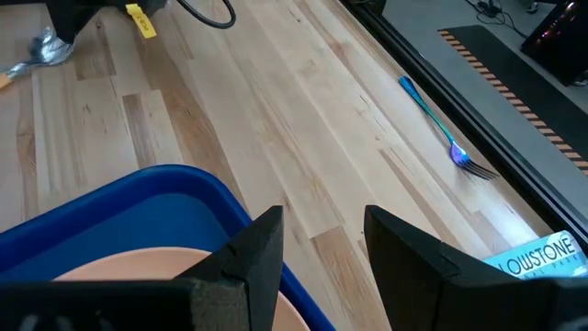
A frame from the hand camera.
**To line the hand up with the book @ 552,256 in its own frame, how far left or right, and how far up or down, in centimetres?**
25.8 cm right, then 14.3 cm down.

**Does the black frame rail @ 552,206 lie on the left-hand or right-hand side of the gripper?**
Right.

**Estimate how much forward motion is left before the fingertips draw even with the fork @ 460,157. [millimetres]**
About 270 mm.

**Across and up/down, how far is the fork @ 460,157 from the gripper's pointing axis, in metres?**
0.199 m right, then 0.069 m down.

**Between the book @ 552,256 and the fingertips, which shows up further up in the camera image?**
The fingertips.

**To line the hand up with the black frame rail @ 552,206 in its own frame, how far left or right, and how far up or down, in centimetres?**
28.5 cm right, then 10.8 cm down.

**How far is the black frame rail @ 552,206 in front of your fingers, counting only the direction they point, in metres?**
About 0.211 m.

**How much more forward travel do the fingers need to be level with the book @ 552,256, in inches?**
About 6.5 in.

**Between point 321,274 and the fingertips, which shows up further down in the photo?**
Point 321,274.

